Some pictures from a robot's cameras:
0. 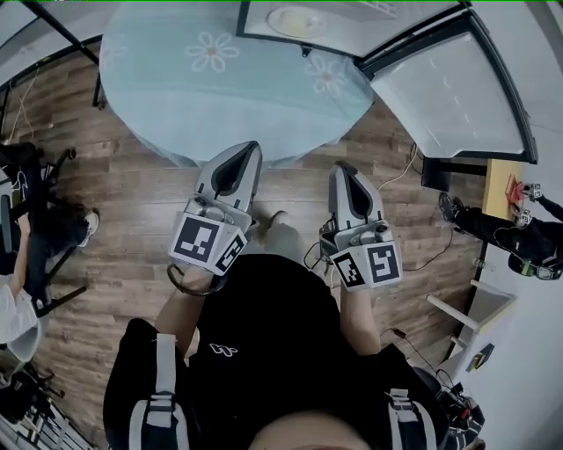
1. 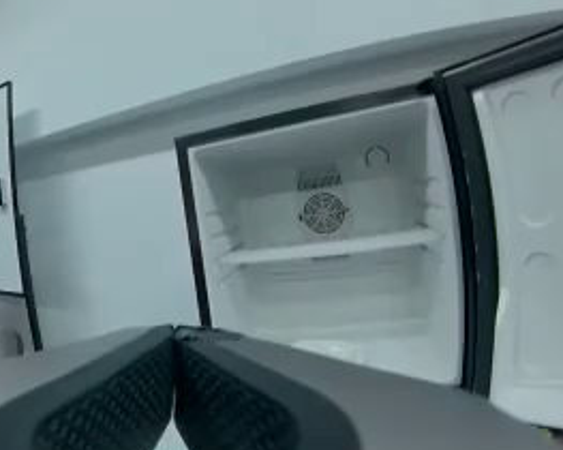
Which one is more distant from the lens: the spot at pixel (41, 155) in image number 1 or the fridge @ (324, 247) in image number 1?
The spot at pixel (41, 155) in image number 1.
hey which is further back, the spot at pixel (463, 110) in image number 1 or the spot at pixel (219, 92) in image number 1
The spot at pixel (219, 92) in image number 1.
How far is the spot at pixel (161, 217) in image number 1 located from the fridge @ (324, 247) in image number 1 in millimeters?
Approx. 828 millimetres.
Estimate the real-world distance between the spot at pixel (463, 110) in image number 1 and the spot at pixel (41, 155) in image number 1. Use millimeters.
Approx. 1690 millimetres.
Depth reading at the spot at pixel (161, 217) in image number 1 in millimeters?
Approx. 1201 millimetres.
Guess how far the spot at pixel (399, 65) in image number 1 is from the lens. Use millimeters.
Approx. 980 millimetres.
